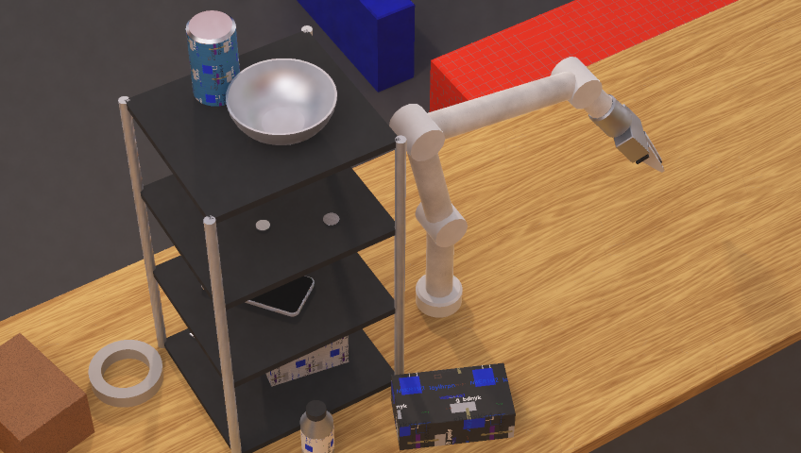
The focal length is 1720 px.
Q: is point (571,316) nearer to camera compared to the can located at (212,56)
(yes/no)
A: No
Q: How much further from the lens than the bowl located at (281,100) is point (458,282)? Answer in centimeters. Digits only.
A: 45
Q: How far back from the lens is the bottle located at (316,428)? Answer in centimeters. Digits only.
A: 253
Q: If I drew a straight line from the bowl located at (281,100) to the bottle located at (316,428), how long would it be? Answer in centimeters. Digits only.
A: 51
